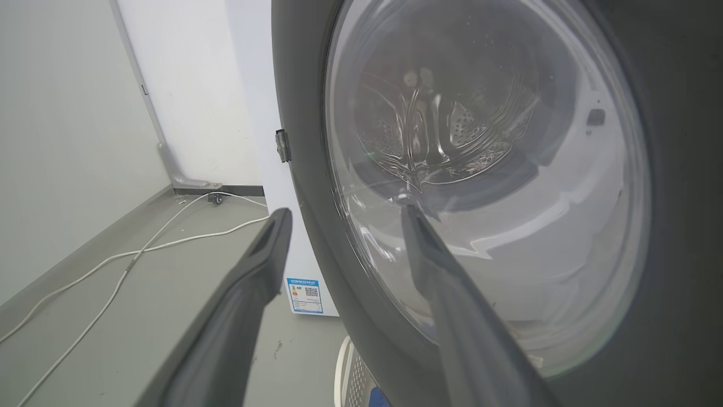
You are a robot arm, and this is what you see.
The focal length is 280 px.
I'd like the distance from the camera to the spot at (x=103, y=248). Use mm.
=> roughly 912 millimetres
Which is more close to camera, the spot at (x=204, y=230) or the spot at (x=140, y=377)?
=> the spot at (x=140, y=377)
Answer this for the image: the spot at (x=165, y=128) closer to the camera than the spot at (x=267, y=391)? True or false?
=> false
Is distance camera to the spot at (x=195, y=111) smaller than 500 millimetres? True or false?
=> false
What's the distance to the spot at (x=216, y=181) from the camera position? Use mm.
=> roughly 1186 millimetres
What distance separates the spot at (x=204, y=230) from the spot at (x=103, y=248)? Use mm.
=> roughly 329 millimetres
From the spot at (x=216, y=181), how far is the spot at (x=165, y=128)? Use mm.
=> roughly 280 millimetres
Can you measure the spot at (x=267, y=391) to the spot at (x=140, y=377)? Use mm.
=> roughly 277 millimetres
